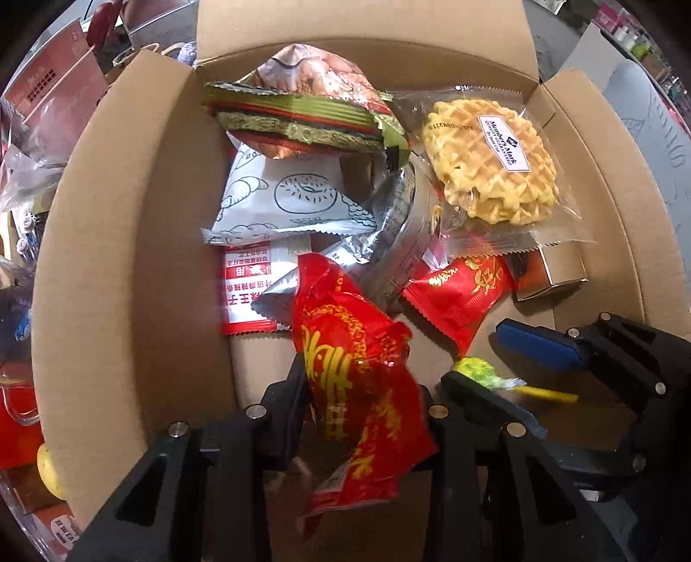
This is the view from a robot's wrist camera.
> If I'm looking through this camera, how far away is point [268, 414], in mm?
76 mm
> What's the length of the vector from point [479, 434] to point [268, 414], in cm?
6.8 cm
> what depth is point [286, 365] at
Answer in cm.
14.2 cm
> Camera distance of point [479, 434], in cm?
6.8 cm
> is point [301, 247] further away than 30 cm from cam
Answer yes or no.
no
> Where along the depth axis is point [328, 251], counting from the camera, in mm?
108 mm
